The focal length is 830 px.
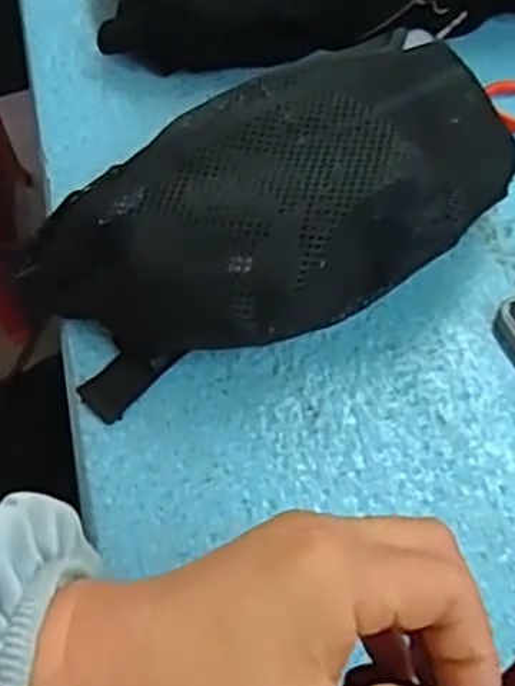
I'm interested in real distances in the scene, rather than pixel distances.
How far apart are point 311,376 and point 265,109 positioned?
133 millimetres

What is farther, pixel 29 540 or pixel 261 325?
pixel 261 325

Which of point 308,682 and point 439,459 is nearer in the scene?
point 308,682

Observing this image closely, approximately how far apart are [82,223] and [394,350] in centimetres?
16.9

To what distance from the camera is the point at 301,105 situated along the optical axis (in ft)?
1.280

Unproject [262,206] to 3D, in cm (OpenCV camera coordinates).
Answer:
(0.2, -6.2, 37.2)

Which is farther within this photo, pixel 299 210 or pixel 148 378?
pixel 148 378

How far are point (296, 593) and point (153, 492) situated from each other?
6.34 inches

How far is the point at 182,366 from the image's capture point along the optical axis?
41.8cm

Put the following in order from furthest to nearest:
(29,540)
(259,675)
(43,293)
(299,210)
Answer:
1. (43,293)
2. (299,210)
3. (29,540)
4. (259,675)

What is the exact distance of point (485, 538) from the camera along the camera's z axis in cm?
38.5

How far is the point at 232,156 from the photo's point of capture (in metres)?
0.382

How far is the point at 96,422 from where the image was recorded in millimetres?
401

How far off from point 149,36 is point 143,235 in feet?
0.653

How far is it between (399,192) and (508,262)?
11.5 centimetres

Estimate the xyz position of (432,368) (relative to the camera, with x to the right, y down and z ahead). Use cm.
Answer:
(8.7, 1.1, 42.8)

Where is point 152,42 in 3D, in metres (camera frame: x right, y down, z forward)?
(-0.068, -0.195, 0.515)

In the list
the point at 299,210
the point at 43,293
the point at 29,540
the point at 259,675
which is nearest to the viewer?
the point at 259,675

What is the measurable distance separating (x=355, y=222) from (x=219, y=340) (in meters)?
0.083

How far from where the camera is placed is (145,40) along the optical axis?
0.514 meters

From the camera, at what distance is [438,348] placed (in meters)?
0.434

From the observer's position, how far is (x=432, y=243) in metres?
0.395

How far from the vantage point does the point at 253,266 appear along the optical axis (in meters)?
0.372
